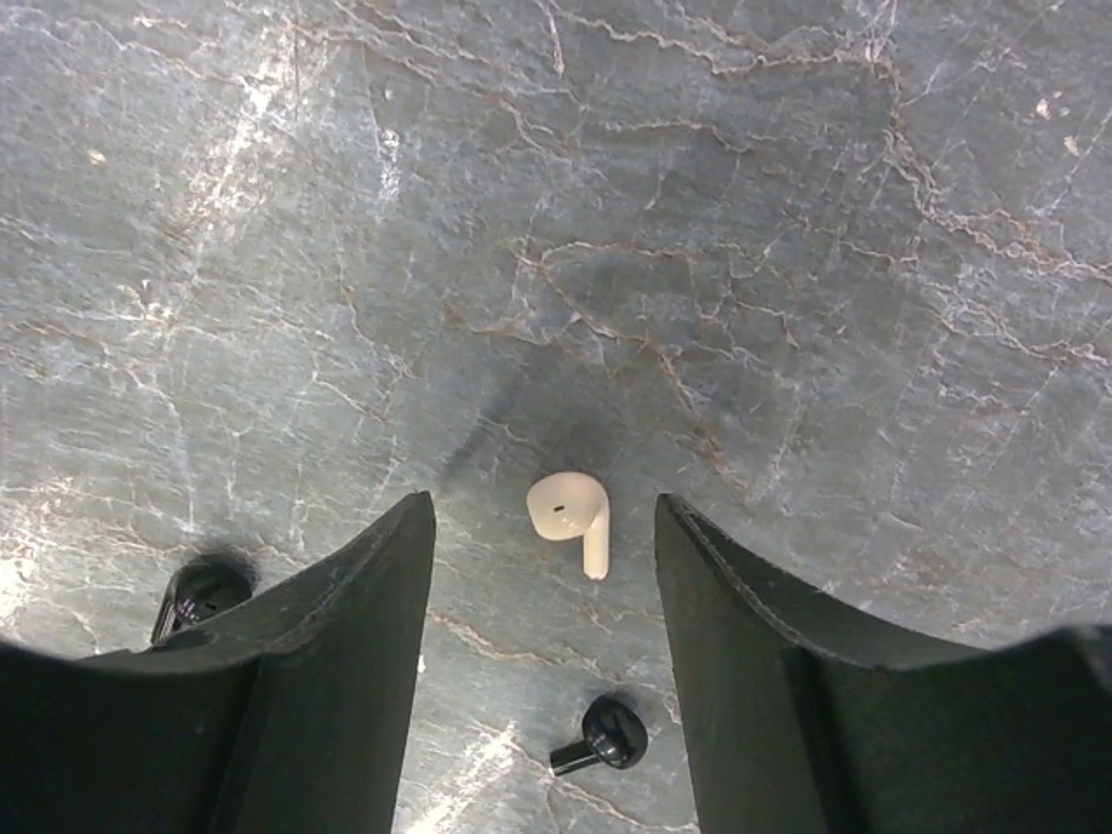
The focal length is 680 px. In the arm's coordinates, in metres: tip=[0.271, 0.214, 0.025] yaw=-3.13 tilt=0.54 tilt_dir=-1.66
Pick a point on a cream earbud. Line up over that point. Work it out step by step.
Cream earbud: pixel (569, 504)
Going straight down, the gripper lands at: (542, 499)
Gap right in the picture ~ 0.006 m
Gap up in the picture ~ -0.001 m
Picture right, in the arm's axes = (cos(yaw), sin(yaw)) = (cos(-3.13), sin(-3.13)) = (-1.000, -0.012)
Picture up, in the arm's axes = (-sin(yaw), cos(yaw)) = (0.012, -1.000)
Move = gap right * picture right + gap up * picture up = 0.006 * (-1.000, -0.012) + (-0.001) * (0.012, -1.000) = (-0.006, 0.001) m
New position = tip + move = (0.271, 0.214) + (-0.006, 0.001) = (0.265, 0.215) m
Length of the move = sqrt((-0.006)**2 + 0.001**2) = 0.006 m
Lined up before the move (within 0.02 m)? 0.006 < 0.02, so yes
